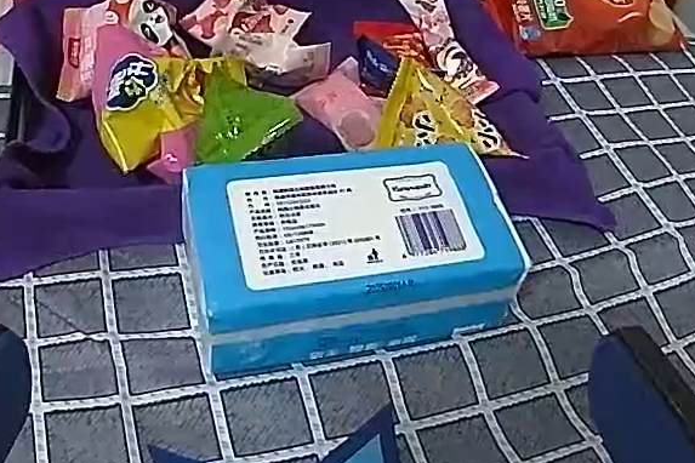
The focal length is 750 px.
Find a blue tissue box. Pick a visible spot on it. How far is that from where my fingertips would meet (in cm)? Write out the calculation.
Where the fingertips would meet: at (307, 322), depth: about 13.1 cm
Blue tissue box: at (312, 257), depth: about 33.4 cm
Forward = object depth - fingertip depth = 33.4 - 13.1 = 20.3 cm
Right of the fingertips: about 0.2 cm
Down from the fingertips: about 2.4 cm
Distance = sqrt(forward^2 + right^2 + down^2) = sqrt(20.3^2 + 0.2^2 + 2.4^2) = 20.4 cm
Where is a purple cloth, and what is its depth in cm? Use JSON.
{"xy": [56, 196], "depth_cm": 37.3}
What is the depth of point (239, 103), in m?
0.388
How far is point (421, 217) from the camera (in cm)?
35.7
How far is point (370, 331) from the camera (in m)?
0.349
